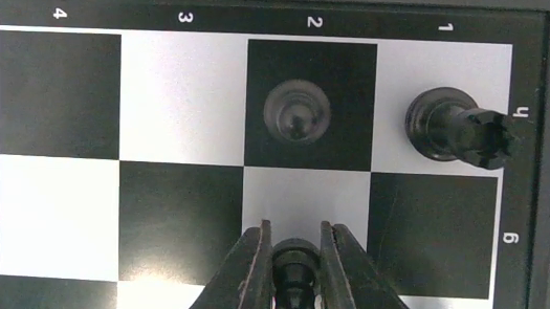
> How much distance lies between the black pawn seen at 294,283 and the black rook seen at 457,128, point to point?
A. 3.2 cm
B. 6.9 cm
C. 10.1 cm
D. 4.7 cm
D
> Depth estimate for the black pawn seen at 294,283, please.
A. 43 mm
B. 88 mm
B
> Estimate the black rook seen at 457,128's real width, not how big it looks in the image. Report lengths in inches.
0.6 in
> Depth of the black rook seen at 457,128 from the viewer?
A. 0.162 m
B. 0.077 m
B
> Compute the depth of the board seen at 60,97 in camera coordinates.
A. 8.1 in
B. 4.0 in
B
